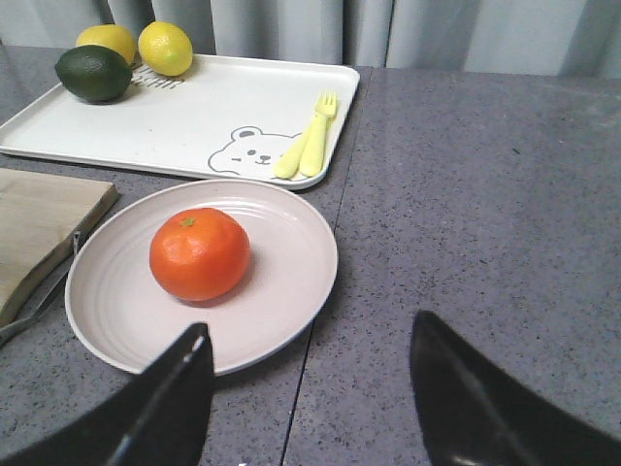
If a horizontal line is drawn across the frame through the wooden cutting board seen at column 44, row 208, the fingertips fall below it.
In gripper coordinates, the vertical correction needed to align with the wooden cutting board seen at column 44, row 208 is 6.6 cm down.
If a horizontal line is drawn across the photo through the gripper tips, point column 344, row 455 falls below it.
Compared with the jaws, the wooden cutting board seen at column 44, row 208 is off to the left.
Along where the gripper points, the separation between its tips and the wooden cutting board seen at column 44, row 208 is 30.5 cm.
